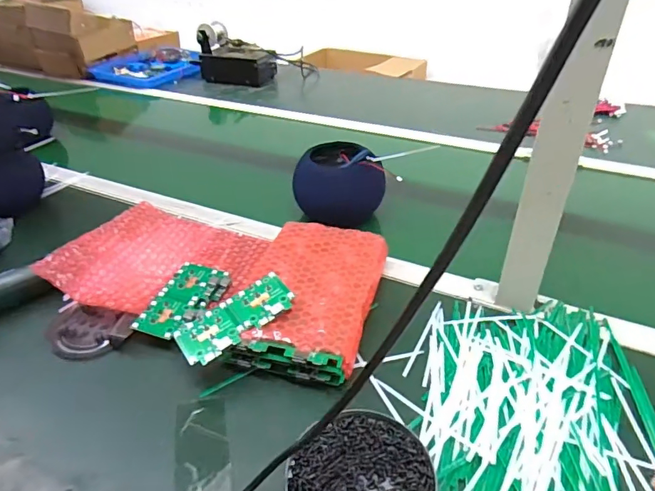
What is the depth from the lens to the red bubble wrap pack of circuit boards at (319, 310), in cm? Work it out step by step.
Opposite edges: (324, 225), (289, 377)
Real size across the line of sight ≈ 17.3 cm
Size in the image = √((324 − 289)² + (377 − 225)²) = 156 px
Focal length ≈ 470 px
Depth = focal length × real size ÷ size in the image = 470 × 17.3 ÷ 156 = 52.1 cm
